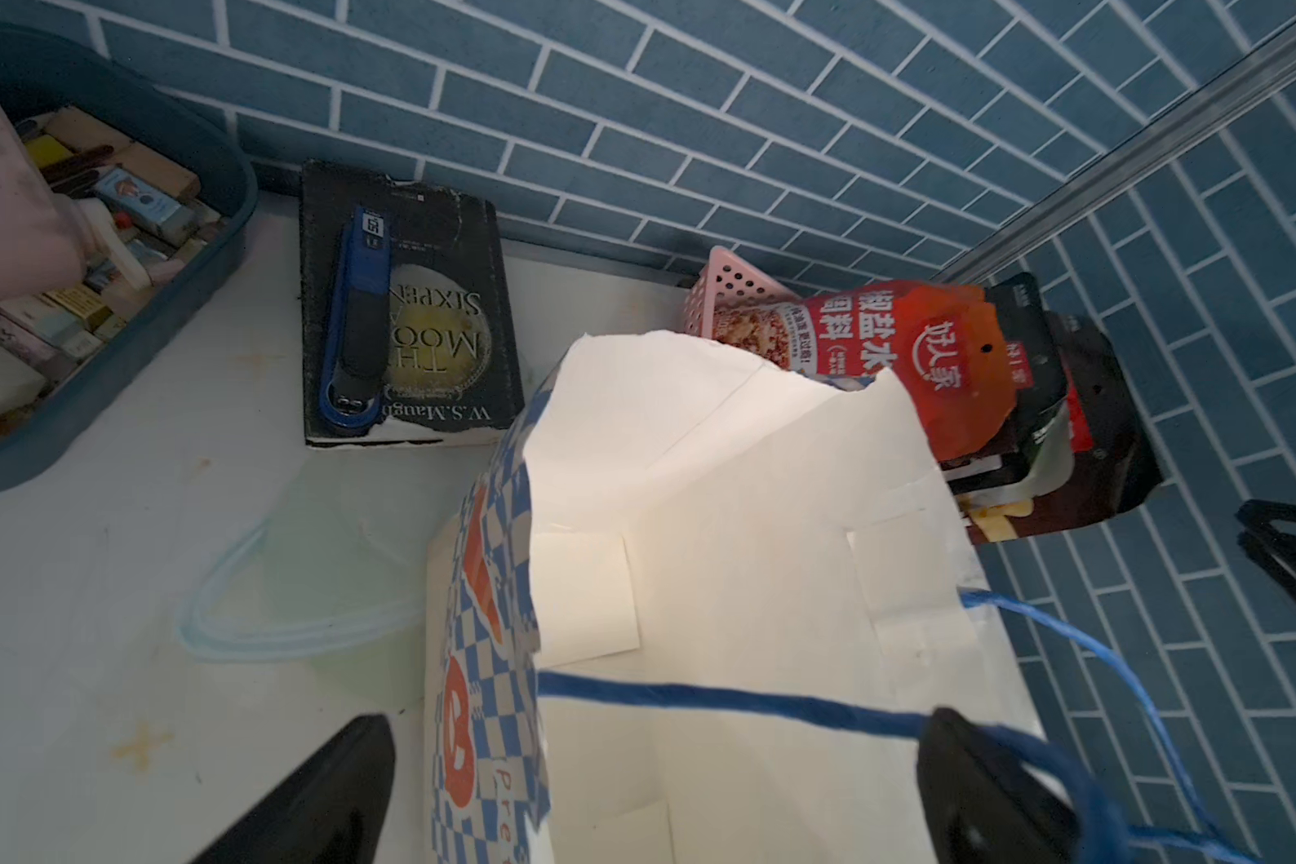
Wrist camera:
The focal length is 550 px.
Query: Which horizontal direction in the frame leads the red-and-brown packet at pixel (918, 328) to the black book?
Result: left
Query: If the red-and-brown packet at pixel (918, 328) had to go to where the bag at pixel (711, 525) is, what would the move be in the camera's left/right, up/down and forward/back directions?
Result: left 19.4cm, down 13.6cm, back 12.3cm
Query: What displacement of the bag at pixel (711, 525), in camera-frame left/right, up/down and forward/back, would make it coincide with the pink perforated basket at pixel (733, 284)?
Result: right 4.5cm, up 19.1cm, forward 21.6cm
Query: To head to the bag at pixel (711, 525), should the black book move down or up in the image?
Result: down
